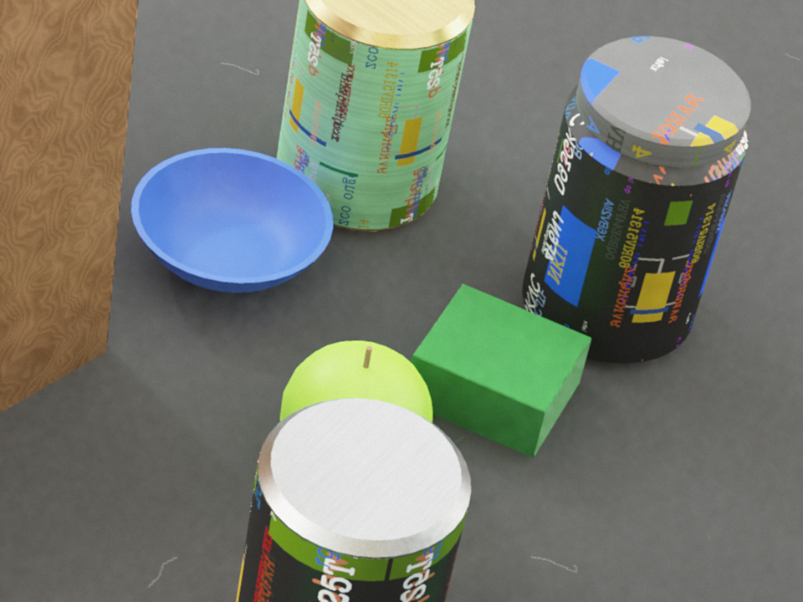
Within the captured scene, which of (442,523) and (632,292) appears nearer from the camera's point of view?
(442,523)

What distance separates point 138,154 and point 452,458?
12.60 inches

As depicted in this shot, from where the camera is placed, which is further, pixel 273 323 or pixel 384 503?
pixel 273 323

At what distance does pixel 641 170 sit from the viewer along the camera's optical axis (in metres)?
1.012

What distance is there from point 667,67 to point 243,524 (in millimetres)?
254

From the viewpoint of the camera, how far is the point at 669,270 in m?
1.046

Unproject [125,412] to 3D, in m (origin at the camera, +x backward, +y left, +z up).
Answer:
(-1.025, 0.111, -0.045)

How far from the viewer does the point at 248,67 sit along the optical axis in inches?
47.24

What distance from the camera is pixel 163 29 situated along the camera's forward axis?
1.212 metres

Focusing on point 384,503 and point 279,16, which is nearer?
point 384,503

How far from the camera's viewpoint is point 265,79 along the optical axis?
1.195 m

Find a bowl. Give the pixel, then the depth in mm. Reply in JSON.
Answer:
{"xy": [232, 219], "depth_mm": 1114}

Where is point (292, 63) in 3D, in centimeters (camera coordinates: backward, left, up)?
(-109.7, 4.7, 10.3)

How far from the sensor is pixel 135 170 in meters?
1.134

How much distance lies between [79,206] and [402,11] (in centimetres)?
17.6

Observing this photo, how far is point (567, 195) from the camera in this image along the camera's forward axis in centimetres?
104.0

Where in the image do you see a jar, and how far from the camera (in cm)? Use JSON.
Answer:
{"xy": [637, 196], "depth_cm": 101.7}

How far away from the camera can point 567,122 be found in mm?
1032

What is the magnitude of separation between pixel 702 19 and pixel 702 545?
0.358 m
